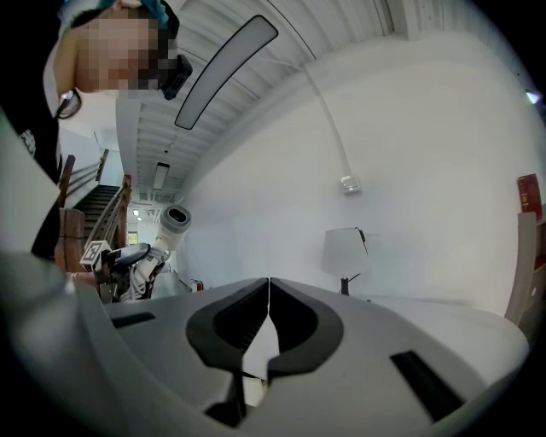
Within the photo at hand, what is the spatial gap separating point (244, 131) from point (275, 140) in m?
0.601

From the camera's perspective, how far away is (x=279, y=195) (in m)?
0.937

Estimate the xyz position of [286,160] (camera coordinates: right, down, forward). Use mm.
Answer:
(116, -416, 917)

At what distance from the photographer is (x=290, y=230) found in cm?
85.5

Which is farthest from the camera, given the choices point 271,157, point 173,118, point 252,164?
point 173,118

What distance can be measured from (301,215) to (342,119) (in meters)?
0.672

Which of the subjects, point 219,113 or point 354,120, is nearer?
point 354,120

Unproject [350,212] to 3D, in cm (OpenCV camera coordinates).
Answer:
(41.6, -1.4, 61.4)

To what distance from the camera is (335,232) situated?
1.625 ft

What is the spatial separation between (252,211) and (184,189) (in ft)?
10.135

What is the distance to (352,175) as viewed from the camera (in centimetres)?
57.3

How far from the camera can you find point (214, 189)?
5.642 feet

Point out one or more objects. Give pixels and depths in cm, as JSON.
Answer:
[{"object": "hair dryer", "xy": [173, 224], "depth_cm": 23.4}]

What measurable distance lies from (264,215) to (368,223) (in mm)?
715

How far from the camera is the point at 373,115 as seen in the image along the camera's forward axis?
1.679ft

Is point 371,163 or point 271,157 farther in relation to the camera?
point 271,157

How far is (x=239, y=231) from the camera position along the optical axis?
124.9 centimetres

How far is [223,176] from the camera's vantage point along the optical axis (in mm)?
1558
